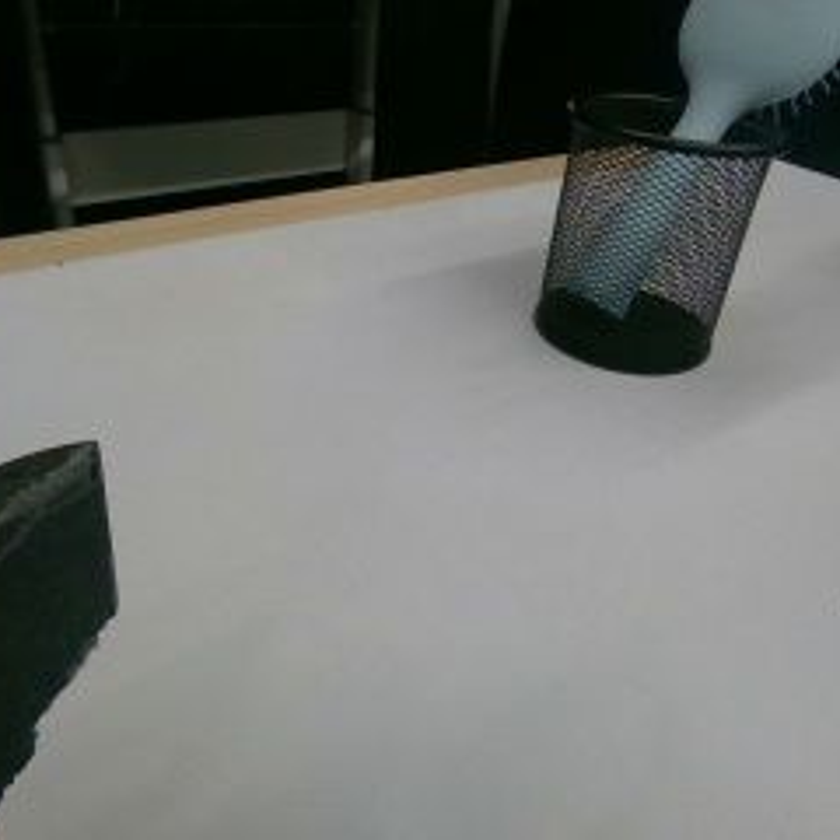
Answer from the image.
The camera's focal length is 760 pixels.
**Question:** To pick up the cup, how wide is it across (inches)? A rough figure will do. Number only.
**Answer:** 3

